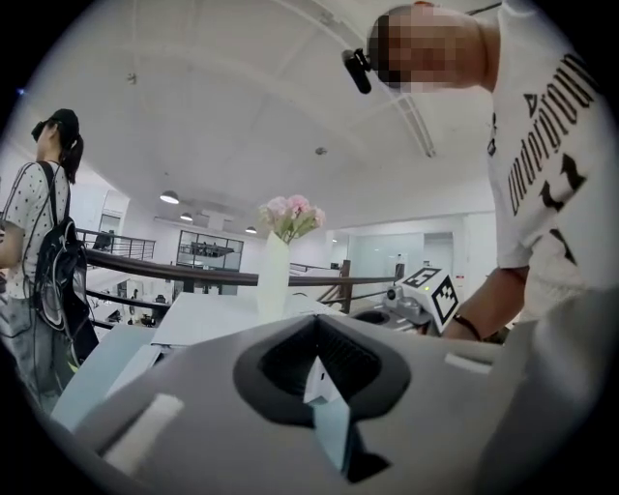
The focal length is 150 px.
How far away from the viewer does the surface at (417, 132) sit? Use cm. The depth is 174 centimetres.
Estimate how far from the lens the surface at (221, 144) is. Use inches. It's 103 inches away.
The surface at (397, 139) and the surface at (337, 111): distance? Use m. Around 1.18 metres.
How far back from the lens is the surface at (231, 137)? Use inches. Roughly 97 inches from the viewpoint.
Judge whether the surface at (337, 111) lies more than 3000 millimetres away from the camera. no
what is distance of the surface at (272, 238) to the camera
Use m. The camera is 0.33 metres from the surface at (272, 238).
